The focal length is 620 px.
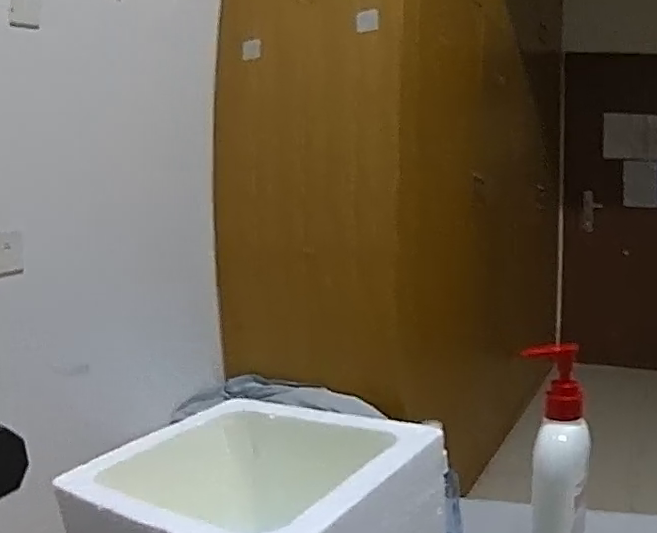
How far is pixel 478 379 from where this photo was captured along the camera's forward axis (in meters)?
2.19

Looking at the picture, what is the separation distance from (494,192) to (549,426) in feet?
6.53

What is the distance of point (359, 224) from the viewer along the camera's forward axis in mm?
1565

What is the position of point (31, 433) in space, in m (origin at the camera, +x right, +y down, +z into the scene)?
(-0.679, 0.318, 1.218)

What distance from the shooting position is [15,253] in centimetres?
120.5

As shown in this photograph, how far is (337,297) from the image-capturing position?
1620 mm

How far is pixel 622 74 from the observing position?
3.43m

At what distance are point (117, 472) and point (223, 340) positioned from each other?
4.929 feet

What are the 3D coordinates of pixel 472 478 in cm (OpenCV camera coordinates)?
(52.0, 78.2, 212.7)

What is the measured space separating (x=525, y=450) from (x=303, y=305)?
4.507 ft

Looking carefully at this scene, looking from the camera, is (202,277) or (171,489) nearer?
(171,489)

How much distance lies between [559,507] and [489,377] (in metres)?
2.02

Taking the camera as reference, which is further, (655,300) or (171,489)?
(655,300)

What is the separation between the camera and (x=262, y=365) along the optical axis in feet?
5.82

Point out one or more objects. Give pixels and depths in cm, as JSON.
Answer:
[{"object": "white pump bottle", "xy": [558, 482], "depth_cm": 37.6}]

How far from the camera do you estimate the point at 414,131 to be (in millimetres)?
1584

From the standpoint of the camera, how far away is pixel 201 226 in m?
1.75

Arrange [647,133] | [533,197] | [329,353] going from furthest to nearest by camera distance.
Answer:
[647,133]
[533,197]
[329,353]
